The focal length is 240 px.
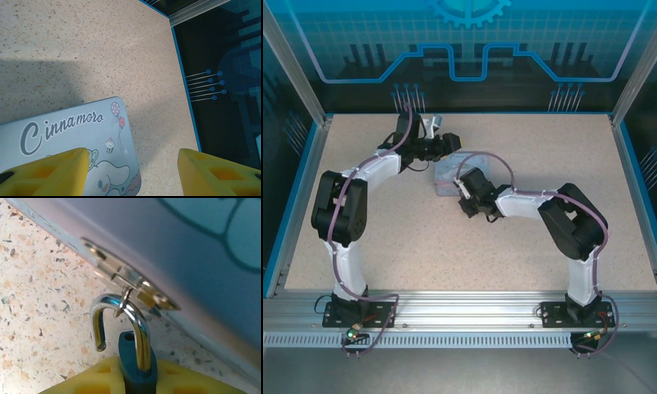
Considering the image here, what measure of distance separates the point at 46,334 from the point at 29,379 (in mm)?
20

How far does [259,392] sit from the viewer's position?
104 millimetres

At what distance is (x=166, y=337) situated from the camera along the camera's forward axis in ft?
0.35

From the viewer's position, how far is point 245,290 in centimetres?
5.1

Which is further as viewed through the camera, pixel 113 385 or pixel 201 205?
pixel 113 385

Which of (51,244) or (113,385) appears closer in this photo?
(113,385)

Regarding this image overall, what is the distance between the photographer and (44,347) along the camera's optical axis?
10.5 centimetres

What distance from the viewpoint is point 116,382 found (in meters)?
0.07

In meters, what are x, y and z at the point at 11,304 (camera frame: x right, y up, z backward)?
(-0.053, -0.004, -0.107)

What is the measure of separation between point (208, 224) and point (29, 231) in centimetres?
8.9

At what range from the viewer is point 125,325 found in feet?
0.35

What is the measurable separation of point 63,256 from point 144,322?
54mm

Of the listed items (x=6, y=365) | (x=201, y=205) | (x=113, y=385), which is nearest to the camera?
(x=201, y=205)

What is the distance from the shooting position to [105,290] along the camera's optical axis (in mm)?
108

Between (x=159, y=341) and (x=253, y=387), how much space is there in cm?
4.6

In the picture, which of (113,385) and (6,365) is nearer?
(113,385)

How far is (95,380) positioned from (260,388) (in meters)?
0.07

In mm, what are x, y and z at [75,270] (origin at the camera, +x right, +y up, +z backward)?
(-25, 12, -109)

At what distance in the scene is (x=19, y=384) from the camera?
10.4 centimetres

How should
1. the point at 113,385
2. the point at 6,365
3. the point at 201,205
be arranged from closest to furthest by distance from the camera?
the point at 201,205, the point at 113,385, the point at 6,365

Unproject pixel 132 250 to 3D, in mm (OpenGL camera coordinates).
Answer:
(1, 10, -54)

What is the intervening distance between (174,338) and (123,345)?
0.03 metres

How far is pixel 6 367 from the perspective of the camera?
0.342 ft
